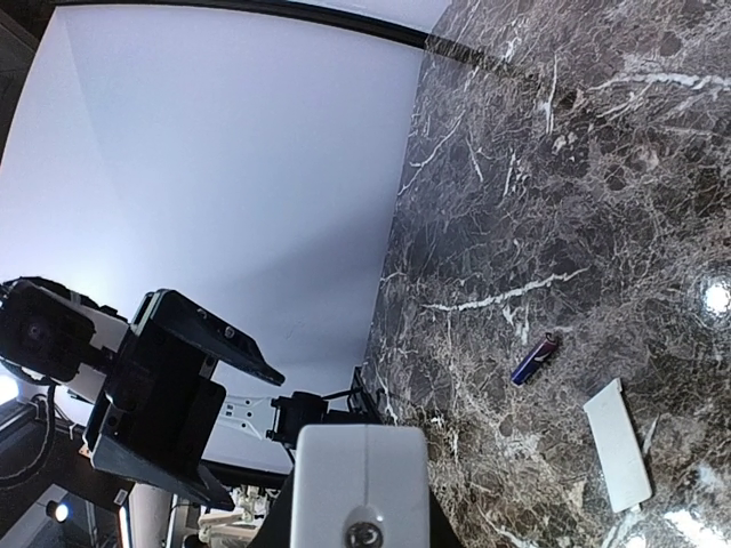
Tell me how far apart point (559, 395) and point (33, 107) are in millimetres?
1082

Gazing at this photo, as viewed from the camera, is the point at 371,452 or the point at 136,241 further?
the point at 136,241

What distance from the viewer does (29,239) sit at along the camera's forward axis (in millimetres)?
666

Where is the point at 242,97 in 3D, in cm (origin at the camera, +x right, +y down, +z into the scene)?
(-22.7, -36.0, 71.9)

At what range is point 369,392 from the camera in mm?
635

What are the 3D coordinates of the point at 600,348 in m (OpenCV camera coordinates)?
(0.129, 0.039, 0.175)

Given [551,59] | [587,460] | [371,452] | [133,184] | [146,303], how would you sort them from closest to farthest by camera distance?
[371,452]
[587,460]
[146,303]
[551,59]
[133,184]

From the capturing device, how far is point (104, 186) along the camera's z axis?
0.690m

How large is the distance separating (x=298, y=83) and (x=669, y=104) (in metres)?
0.721

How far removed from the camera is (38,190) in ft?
2.175

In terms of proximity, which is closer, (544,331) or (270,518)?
(270,518)

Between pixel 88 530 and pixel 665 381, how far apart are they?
593.2cm

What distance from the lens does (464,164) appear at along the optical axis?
0.415 metres

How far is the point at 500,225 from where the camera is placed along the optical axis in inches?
12.31

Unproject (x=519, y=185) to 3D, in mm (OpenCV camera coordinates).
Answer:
(133, -72, 292)

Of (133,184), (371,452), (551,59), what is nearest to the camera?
(371,452)

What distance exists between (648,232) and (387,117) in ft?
2.215

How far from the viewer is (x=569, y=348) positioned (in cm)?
20.0

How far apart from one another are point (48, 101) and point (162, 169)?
377mm

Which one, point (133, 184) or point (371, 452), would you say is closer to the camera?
point (371, 452)

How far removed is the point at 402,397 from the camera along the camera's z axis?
47.3cm

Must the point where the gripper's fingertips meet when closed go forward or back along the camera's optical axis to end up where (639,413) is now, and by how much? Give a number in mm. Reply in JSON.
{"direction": "forward", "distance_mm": 45}

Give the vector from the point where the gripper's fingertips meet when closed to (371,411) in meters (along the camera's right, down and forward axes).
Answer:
(0.027, 0.162, 0.496)

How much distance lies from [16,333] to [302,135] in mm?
684

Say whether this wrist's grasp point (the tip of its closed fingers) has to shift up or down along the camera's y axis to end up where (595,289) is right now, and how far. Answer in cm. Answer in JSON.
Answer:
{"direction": "up", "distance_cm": 4.4}

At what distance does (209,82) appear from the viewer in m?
0.708

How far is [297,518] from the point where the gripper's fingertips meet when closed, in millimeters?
36
